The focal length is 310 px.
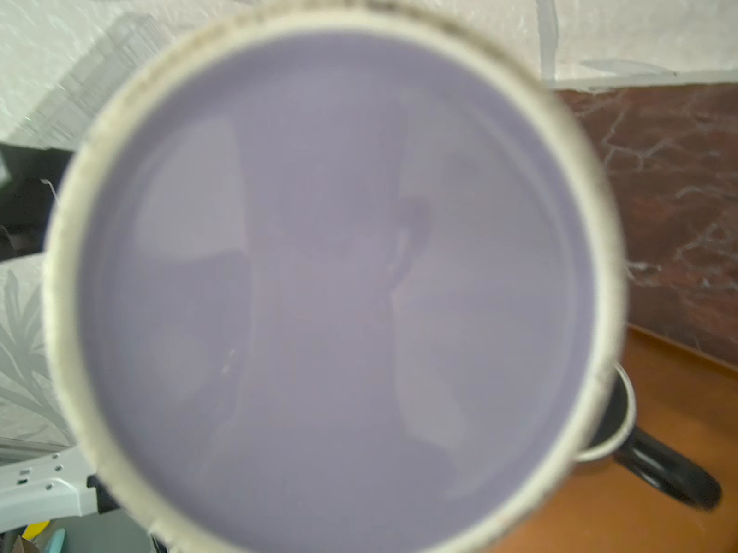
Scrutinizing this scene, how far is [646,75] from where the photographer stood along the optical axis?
17.26 inches

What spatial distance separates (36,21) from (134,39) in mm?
119

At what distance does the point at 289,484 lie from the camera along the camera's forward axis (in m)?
0.07

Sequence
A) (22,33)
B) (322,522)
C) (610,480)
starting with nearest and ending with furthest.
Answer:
(322,522) → (610,480) → (22,33)

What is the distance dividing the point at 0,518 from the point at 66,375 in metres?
0.45

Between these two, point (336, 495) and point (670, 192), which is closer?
point (336, 495)

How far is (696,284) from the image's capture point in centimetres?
30.6

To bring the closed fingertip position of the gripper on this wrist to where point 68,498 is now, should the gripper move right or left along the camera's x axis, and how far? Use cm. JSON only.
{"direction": "left", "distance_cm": 32.2}

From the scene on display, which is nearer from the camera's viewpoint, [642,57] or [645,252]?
[645,252]

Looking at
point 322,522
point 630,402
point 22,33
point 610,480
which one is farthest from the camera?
point 22,33

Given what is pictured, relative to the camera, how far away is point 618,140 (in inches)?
15.82

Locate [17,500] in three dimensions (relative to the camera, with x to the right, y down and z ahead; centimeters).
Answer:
(-37.1, 22.2, 28.0)

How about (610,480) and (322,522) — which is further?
(610,480)

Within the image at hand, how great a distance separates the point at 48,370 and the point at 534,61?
3.236 ft

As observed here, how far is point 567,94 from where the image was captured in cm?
46.9

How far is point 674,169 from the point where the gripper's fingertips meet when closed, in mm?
441

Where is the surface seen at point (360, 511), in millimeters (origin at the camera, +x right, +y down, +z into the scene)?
(-2, 49, 69)

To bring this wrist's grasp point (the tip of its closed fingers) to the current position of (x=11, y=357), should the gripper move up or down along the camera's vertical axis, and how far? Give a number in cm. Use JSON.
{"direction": "down", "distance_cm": 8.5}

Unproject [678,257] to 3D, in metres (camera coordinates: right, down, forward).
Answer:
(0.276, -0.016, 0.321)

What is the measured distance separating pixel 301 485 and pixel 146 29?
0.68m

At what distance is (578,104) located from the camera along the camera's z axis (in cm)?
45.2

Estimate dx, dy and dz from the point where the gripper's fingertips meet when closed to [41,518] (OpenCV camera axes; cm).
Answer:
(-34.8, 19.9, 20.3)

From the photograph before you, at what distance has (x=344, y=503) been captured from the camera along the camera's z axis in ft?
0.22

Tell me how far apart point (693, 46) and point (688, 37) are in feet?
0.04

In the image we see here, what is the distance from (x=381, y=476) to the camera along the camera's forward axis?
0.07 meters

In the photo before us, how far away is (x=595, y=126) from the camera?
42.4cm

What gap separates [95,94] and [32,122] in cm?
9.7
